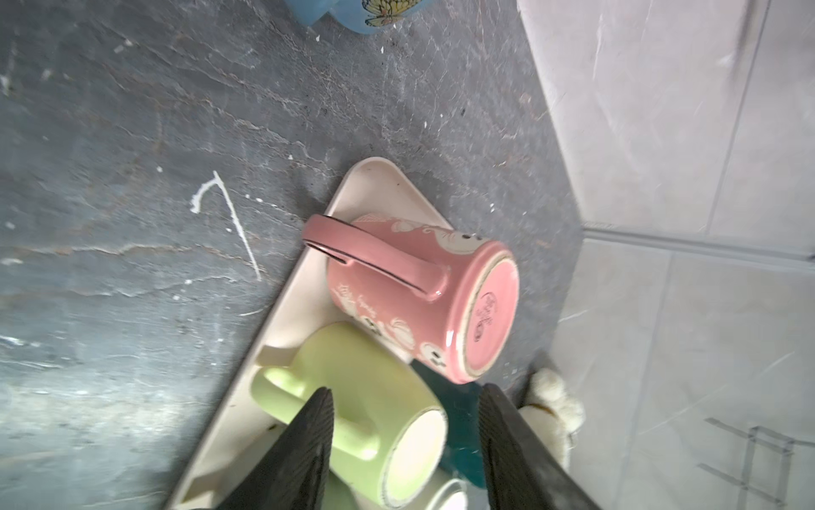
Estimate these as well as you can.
- In the real world, how long is the pink mug at pixel (425, 282)? Roughly is fine.
- 5 inches
- What's the camera's distance to the pink mug at pixel (425, 282)? Roughly is fine.
- 6 inches
